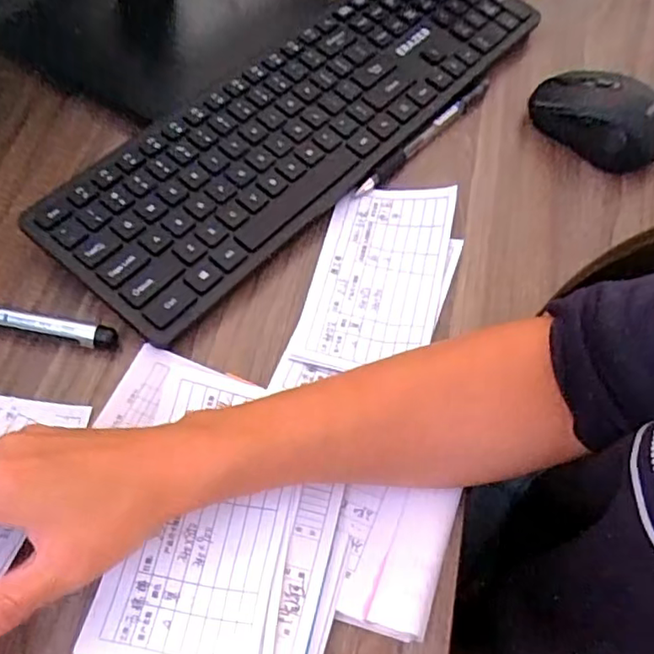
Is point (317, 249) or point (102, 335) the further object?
point (317, 249)

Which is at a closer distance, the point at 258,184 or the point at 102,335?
the point at 102,335

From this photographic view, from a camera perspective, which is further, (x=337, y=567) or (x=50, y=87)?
(x=50, y=87)

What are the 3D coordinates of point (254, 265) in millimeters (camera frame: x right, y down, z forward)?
(-46, -36, 375)

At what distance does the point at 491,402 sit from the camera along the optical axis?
0.281 metres

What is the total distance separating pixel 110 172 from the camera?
1.264ft

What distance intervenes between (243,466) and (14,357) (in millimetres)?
176

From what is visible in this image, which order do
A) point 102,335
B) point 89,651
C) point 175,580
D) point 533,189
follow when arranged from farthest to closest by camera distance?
point 533,189, point 102,335, point 175,580, point 89,651

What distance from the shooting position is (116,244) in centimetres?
36.0

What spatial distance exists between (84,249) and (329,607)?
0.803 feet

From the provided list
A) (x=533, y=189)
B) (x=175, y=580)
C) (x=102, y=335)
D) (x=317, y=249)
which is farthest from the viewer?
(x=533, y=189)

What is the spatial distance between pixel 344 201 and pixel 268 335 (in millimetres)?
114

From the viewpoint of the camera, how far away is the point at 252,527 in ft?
0.913

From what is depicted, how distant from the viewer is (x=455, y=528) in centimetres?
29.1

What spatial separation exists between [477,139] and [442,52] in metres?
0.077

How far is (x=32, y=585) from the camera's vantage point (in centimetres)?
20.4

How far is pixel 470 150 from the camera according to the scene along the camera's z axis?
48.2 centimetres

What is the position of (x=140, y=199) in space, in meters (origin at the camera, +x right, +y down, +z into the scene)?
(-0.117, -0.077, 0.380)

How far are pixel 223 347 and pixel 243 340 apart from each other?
1.3 centimetres

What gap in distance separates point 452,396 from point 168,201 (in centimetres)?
21.8

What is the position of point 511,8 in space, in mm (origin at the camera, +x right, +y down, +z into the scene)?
(145, -249, 542)

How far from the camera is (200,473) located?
24.2cm

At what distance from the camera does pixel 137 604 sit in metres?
0.249
